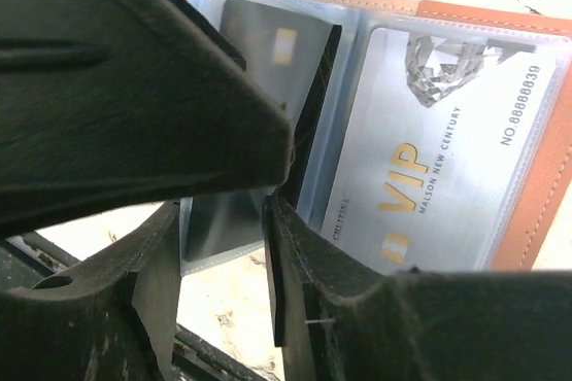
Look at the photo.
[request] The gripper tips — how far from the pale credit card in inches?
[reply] 3.1 in
